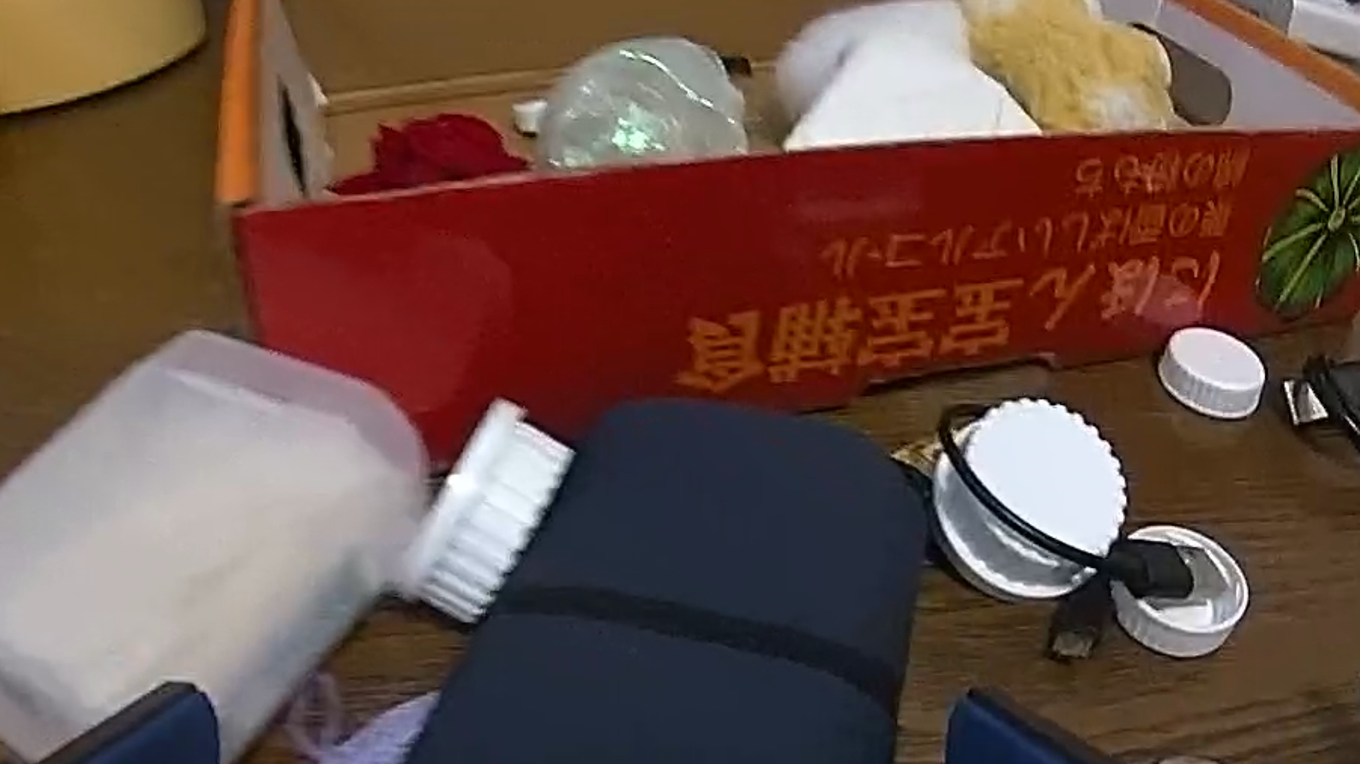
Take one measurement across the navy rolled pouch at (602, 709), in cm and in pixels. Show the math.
Actual span ≈ 6.9 cm
Edges: (440, 690), (894, 744)
Span in pixels = √((894 - 440)² + (744 - 690)²) = 457 px
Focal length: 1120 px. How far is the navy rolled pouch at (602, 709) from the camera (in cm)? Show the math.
Distance = focal length · actual span / span in pixels = 1120 · 6.9 / 457 = 16.9 cm
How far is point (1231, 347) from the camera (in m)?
0.268
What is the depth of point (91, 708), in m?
0.154
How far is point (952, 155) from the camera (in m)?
0.219
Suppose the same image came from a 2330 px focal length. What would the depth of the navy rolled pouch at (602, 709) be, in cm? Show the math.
Distance = focal length · actual span / span in pixels = 2330 · 6.9 / 457 = 35.2 cm
